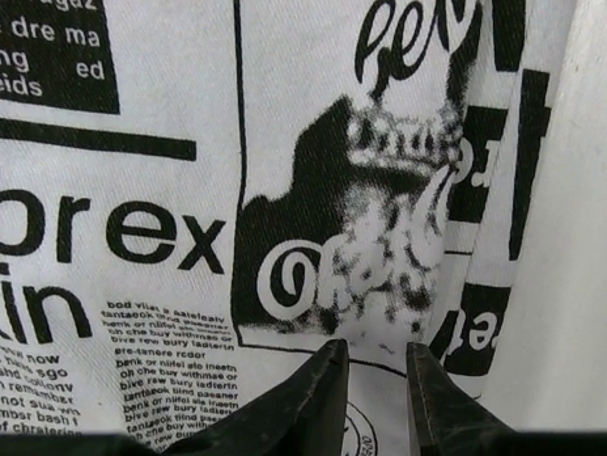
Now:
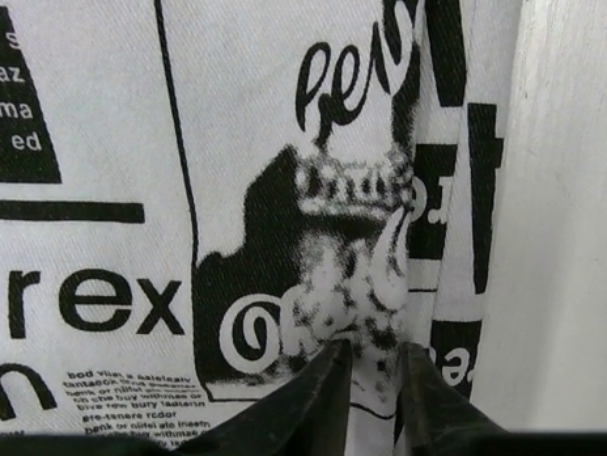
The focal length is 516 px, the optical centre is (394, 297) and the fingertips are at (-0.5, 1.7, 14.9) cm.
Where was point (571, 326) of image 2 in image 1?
[595, 303]
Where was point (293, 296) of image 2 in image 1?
[335, 245]
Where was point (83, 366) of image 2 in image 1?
[122, 296]
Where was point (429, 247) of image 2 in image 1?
[469, 209]
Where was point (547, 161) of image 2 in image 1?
[590, 136]
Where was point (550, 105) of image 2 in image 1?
[598, 80]
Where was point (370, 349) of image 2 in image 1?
[403, 310]
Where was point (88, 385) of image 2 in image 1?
[125, 317]
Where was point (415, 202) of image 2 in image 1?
[460, 163]
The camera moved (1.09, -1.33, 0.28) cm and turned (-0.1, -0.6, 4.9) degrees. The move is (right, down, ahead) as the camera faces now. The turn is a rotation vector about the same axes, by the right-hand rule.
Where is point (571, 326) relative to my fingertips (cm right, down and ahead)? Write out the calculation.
In image 1: (595, 303)
Lens distortion: small
Without the rotation = (595, 303) rotated by (0.1, 0.6, -4.9) degrees = (601, 285)
Shift in y = 285 - 326 = -41 px
Pixels from centre = 285 - 297 = -12 px
Depth = (focal length * move down - pixels from centre * move ahead) / shift = (516 * (-1.33) - (-12) * 0.28) / (-41) = (-686.28 - (-3.36)) / (-41) = -682.92 / (-41) = 16.7 cm
Right of the camera = (x - centre x) * depth / focal length = (571 - 394) * 16.7 / 516 = 5.7 cm
Down from the camera = (y - centre y) * depth / focal length = (326 - 297) * 16.7 / 516 = 0.9 cm
Offset = (right, down, depth) - fingertips = (5.7, 0.9, 16.7) - (-0.5, 1.7, 14.9) = (6.2, -0.8, 1.8) cm
Between the fingers? no
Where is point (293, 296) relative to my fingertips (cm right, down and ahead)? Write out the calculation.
In image 1: (335, 245)
Lens distortion: small
Without the rotation = (335, 245) rotated by (0.1, 0.6, -4.9) degrees = (336, 249)
Shift in y = 249 - 296 = -47 px
Pixels from centre = 249 - 297 = -48 px
Depth = (focal length * move down - pixels from centre * move ahead) / shift = (516 * (-1.33) - (-48) * 0.28) / (-47) = (-686.28 - (-13.44)) / (-47) = -672.84 / (-47) = 14.3 cm
Right of the camera = (x - centre x) * depth / focal length = (293 - 394) * 14.3 / 516 = -2.8 cm
Down from the camera = (y - centre y) * depth / focal length = (296 - 297) * 14.3 / 516 = 0.0 cm
Offset = (right, down, depth) - fingertips = (-2.8, 0.0, 14.3) - (-0.5, 1.7, 14.9) = (-2.3, -1.7, -0.6) cm
Between the fingers? maybe
